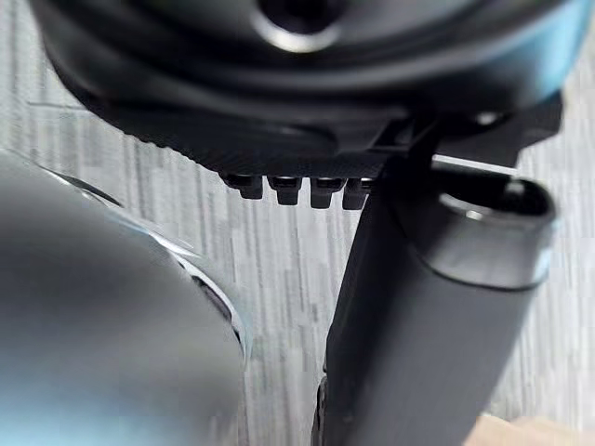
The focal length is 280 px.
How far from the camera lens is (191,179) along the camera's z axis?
56.2 centimetres

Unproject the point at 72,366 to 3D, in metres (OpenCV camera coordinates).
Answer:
(-0.086, 0.047, 0.100)

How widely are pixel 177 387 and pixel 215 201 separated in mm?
474

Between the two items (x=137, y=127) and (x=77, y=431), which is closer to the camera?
(x=137, y=127)

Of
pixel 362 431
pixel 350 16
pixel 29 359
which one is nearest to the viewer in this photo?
pixel 350 16

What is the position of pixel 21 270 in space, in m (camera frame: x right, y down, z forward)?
(-0.107, 0.012, 0.102)

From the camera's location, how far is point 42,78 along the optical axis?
45.9cm

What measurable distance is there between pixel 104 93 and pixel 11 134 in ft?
2.02

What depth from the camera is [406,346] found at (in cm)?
4.6

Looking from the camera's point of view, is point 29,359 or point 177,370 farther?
point 177,370

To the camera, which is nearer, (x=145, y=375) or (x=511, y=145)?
(x=511, y=145)

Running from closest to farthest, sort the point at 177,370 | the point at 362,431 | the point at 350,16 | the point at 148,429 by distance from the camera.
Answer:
the point at 350,16 < the point at 362,431 < the point at 148,429 < the point at 177,370

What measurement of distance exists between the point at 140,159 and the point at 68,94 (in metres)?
0.15

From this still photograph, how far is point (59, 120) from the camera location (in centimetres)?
46.8

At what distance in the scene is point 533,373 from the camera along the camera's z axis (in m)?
1.15

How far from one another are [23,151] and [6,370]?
548 millimetres

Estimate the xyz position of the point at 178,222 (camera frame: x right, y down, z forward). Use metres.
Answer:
(-0.257, -0.031, 0.546)

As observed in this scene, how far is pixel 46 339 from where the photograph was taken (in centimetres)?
9.5

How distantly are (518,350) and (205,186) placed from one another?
1.30 metres

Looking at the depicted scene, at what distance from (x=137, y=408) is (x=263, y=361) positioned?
53.5 centimetres

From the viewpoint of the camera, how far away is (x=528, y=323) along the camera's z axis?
1.15m

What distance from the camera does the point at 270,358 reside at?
0.62m

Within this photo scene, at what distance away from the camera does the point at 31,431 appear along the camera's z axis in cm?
8.0
